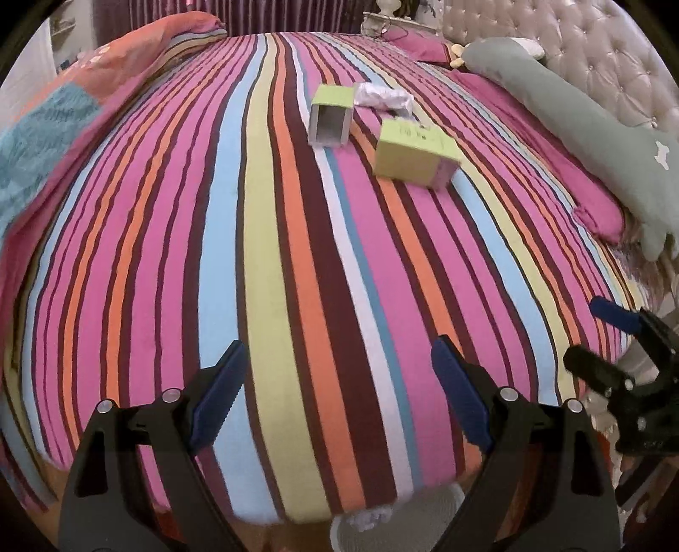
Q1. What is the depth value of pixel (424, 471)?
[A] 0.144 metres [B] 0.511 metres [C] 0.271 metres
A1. [A] 0.144 metres

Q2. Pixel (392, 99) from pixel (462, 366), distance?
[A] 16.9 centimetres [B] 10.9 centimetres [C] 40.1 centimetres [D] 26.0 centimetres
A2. [C] 40.1 centimetres

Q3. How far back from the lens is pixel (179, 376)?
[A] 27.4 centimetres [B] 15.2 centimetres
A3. [B] 15.2 centimetres

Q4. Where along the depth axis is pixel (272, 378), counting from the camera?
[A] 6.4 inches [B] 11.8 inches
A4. [A] 6.4 inches

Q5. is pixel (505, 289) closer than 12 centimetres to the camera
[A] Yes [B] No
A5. [B] No

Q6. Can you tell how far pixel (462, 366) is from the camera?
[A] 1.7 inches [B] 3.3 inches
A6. [B] 3.3 inches

